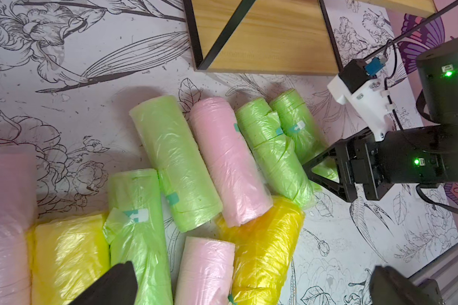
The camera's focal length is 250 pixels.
### Which would be closer to the fingertips, the lime green roll seen at (133,224) or the yellow roll seen at (265,240)? Answer in a sentence.
The lime green roll is closer.

### how much left or right till im lined up with the pink roll seen at (228,157)
Tell me briefly.
Should be 3.1 centimeters to the left.

### What's the camera depth reading for the pink roll seen at (228,157)? Tell me briefly.
Looks like 28.4 centimeters.

